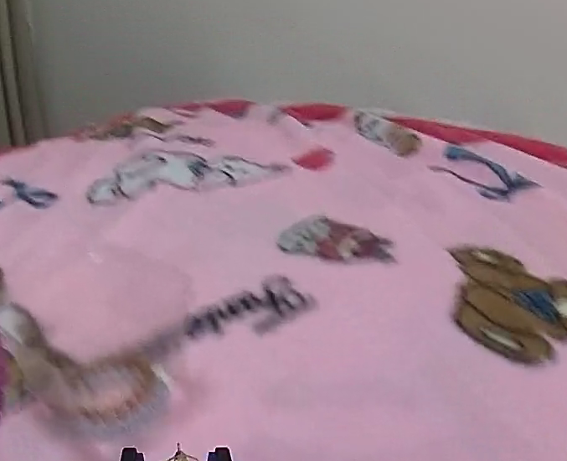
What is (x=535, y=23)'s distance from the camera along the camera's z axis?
1082 mm

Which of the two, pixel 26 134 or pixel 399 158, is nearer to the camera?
pixel 399 158

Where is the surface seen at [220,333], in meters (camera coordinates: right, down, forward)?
(-0.044, 0.073, 0.359)

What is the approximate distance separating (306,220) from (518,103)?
0.906m

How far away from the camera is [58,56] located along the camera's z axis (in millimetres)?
1999

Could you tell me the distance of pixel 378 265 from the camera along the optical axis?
0.456 m

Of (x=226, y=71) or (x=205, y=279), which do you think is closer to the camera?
(x=205, y=279)

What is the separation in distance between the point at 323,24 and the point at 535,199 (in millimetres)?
925

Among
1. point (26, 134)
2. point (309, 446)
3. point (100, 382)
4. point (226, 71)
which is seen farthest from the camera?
point (26, 134)

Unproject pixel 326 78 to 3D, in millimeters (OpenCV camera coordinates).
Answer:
(135, -441, 1449)

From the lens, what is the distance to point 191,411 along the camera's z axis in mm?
283

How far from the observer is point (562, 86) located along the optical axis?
109.8cm

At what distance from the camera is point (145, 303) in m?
0.394

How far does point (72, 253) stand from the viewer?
0.477 metres

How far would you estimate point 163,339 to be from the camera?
0.349 m

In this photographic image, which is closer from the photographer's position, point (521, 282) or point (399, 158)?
point (521, 282)

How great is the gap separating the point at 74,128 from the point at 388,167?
1.723 metres

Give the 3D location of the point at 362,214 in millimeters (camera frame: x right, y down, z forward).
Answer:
(88, -19, 570)

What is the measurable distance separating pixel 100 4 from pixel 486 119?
1438mm

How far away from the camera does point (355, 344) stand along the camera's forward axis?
0.349 m

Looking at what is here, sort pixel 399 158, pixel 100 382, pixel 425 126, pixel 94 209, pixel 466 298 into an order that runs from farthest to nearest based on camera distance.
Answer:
pixel 425 126 → pixel 399 158 → pixel 94 209 → pixel 466 298 → pixel 100 382

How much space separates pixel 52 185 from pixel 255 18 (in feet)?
3.377

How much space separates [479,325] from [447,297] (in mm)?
42
